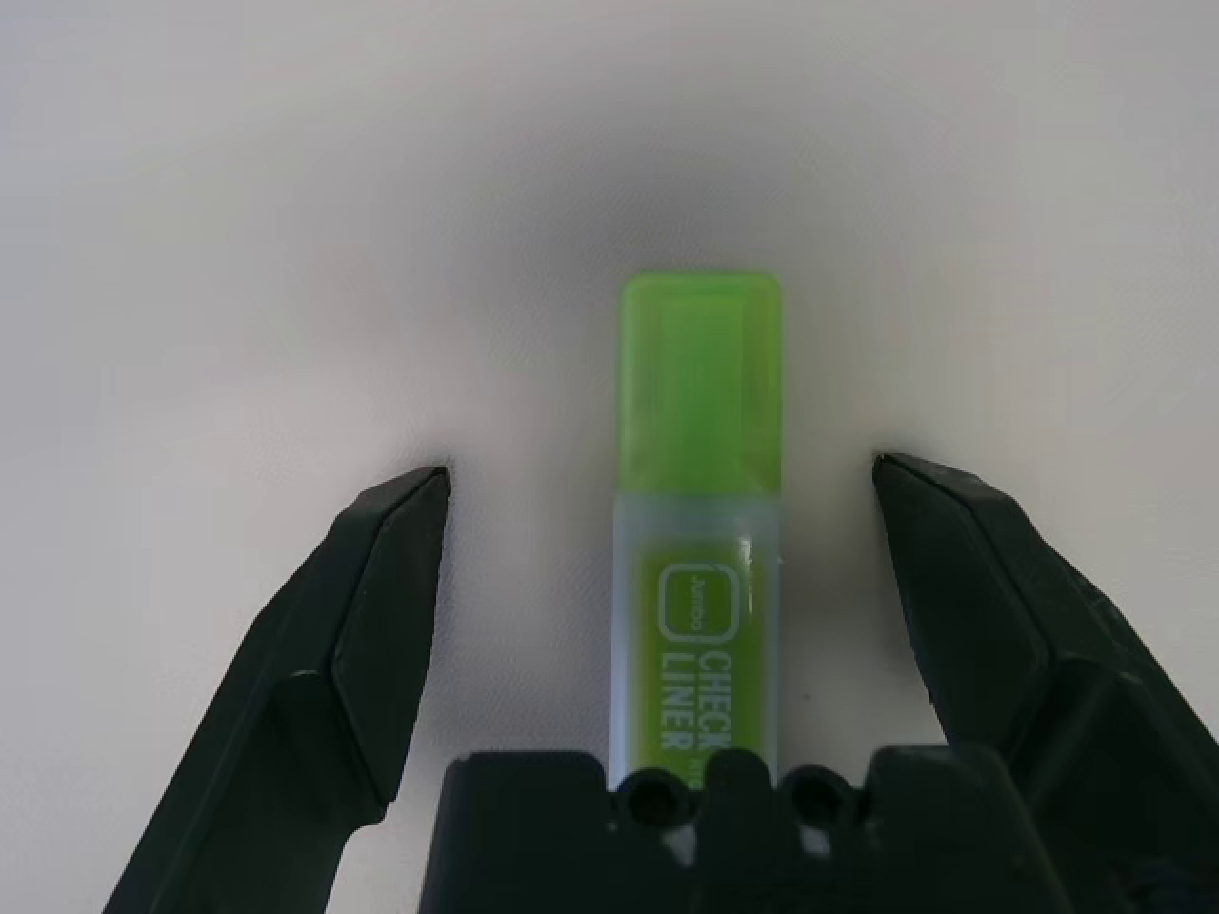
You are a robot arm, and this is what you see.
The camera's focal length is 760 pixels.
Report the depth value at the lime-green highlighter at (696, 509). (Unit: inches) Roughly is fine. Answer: 4 inches.
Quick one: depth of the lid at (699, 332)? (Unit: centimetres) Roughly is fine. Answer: It's roughly 11 centimetres from the lens.
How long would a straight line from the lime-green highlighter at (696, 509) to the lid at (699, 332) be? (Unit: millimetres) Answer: I'd say 26 millimetres.
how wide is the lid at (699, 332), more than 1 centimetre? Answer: yes
